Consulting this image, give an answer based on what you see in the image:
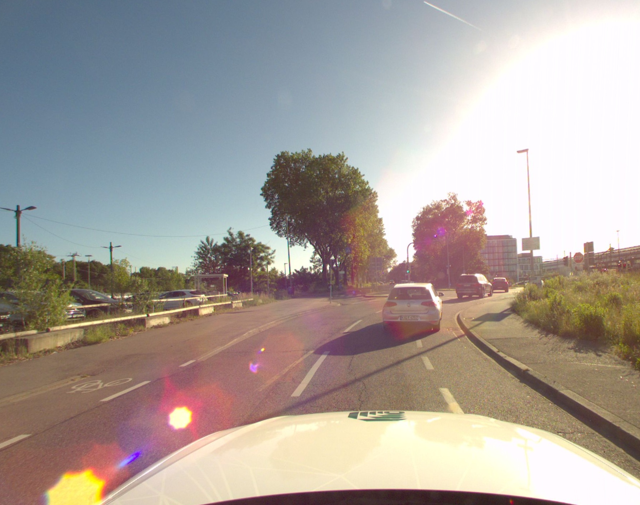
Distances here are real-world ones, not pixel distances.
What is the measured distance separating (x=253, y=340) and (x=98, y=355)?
3.49 meters

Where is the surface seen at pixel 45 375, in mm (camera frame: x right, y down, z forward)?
(-5165, 2360, 7320)

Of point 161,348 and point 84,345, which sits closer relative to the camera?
point 161,348

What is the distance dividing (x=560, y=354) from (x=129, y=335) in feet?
39.5

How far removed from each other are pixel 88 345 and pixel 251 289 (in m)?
19.9

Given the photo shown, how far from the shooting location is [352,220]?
176 feet

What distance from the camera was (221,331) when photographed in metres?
12.0

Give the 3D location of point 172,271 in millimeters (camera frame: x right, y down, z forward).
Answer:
(-30454, 4242, 78691)

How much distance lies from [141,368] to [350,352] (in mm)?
4295

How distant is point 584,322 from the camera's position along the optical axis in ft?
23.6

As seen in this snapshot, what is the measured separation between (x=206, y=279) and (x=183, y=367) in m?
28.3

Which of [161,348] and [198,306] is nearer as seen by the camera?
[161,348]

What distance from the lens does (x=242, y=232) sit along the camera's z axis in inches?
1339

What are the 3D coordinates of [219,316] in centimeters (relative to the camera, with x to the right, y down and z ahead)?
(-459, 301, 1696)

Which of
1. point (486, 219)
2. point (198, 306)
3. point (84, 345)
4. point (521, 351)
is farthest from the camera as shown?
point (486, 219)

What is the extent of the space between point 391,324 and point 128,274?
521 inches

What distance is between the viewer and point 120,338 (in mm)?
11158

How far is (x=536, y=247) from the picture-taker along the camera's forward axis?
1824cm

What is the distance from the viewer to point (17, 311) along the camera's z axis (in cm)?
1204

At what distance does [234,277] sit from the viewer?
36.4m

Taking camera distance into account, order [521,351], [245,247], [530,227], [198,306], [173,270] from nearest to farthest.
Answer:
[521,351] → [530,227] → [198,306] → [245,247] → [173,270]

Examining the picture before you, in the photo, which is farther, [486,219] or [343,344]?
[486,219]

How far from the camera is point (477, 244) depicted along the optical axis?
240ft
